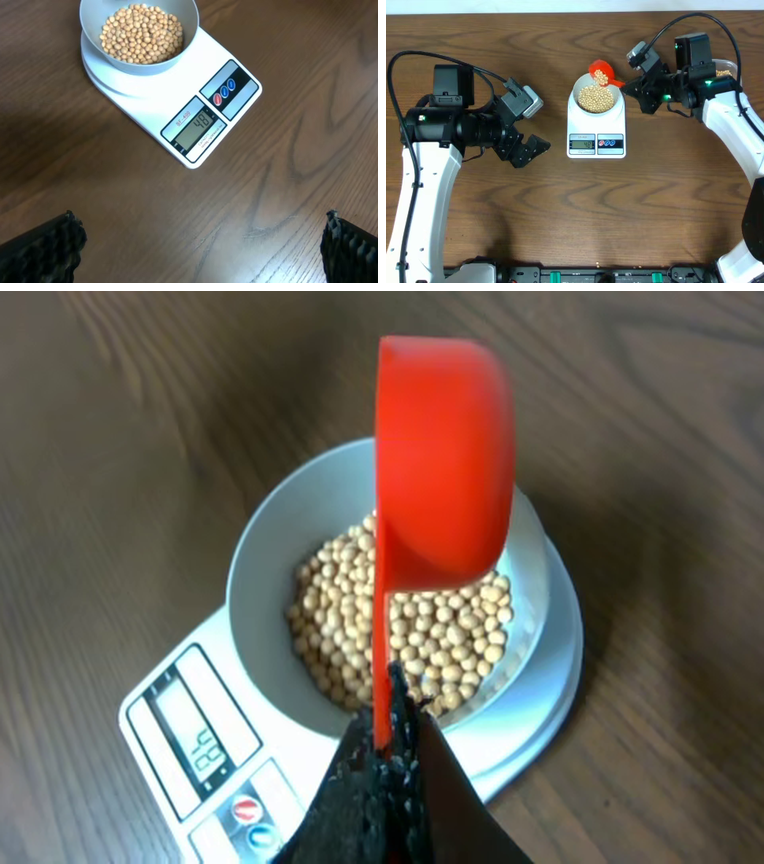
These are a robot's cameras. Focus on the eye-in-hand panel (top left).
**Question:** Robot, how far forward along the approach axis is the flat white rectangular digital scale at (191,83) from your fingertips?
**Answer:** 9.8 inches

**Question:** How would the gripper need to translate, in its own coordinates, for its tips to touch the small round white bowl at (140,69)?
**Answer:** left 2.6 inches, up 0.9 inches, forward 7.7 inches

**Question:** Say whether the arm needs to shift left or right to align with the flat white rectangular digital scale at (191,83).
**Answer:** left

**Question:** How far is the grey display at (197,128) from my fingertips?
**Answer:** 8.8 inches

